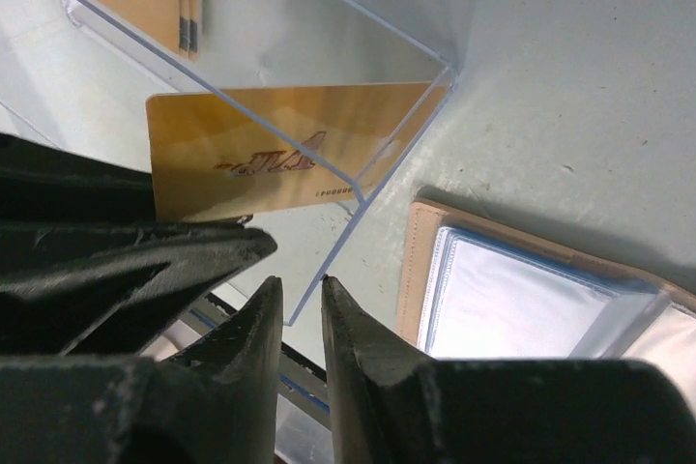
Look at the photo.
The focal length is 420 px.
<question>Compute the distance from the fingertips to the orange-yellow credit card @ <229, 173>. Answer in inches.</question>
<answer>2.1 in.</answer>
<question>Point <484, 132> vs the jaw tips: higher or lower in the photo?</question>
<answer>Point <484, 132> is higher in the photo.</answer>
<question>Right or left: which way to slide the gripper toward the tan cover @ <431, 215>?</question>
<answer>Right, no doubt.</answer>
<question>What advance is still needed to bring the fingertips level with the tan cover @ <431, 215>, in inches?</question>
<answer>The tan cover @ <431, 215> is 1.2 in ahead.</answer>
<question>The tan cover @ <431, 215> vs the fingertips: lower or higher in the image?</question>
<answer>The tan cover @ <431, 215> is higher in the image.</answer>
